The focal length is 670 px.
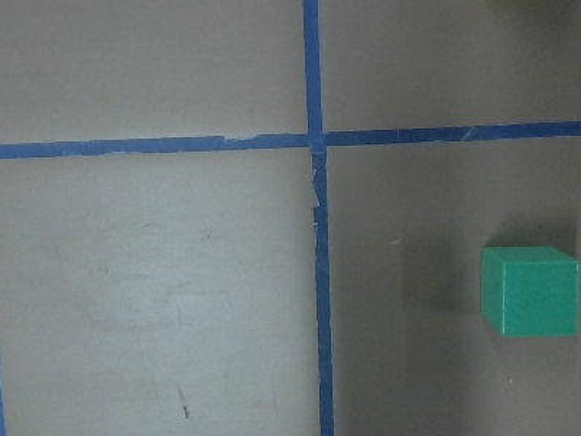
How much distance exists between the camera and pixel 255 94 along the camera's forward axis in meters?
0.453

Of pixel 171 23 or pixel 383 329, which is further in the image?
pixel 383 329

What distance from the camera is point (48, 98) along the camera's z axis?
1.490ft

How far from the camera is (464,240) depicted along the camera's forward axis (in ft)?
1.536

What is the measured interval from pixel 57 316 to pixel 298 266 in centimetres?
17.6

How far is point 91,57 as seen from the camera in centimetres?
45.0

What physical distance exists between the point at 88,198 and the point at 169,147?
0.219 feet

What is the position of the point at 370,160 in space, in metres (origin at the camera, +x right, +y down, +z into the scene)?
(0.055, -0.039, 0.460)

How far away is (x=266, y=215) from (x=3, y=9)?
0.221 m

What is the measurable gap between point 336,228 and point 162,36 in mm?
175

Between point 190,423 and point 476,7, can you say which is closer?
point 476,7

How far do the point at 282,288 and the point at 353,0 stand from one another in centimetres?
20.1

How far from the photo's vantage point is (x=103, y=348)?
48.2 centimetres

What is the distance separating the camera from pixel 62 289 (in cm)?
47.5

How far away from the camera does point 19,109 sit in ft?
1.494

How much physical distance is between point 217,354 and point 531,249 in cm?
23.2

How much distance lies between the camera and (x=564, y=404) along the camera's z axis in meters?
0.486

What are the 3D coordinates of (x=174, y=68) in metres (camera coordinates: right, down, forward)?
(-0.078, -0.100, 0.451)

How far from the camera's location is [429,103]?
453mm

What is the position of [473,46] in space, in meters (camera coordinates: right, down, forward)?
(0.122, -0.114, 0.447)
